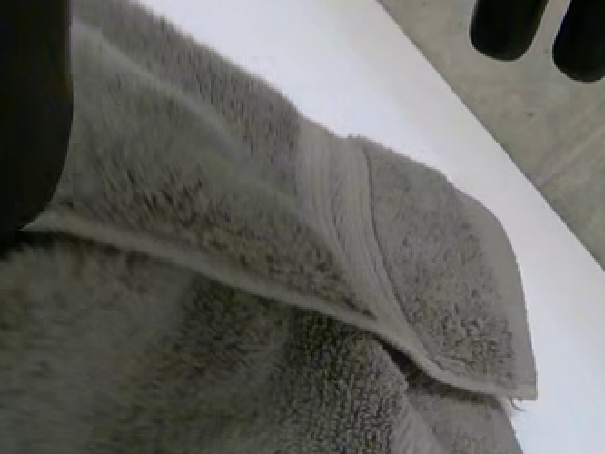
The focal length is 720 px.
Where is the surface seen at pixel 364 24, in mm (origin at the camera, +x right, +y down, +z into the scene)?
(53, -173, 599)

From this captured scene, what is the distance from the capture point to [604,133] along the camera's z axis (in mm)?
562

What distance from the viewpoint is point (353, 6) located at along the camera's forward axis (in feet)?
2.006

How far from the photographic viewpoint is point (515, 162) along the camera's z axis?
0.605 m

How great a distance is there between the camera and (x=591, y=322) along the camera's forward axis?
0.491 metres

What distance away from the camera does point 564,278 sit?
50.7 cm

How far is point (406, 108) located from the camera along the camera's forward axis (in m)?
0.537

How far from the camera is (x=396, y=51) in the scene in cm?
60.5

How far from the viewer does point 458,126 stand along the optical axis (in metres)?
0.578

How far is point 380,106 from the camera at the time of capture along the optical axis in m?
0.514
